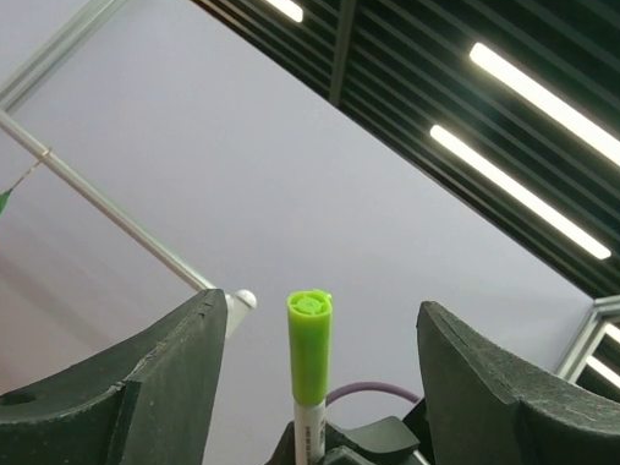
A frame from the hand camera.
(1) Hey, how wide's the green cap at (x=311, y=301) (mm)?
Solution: 10 millimetres
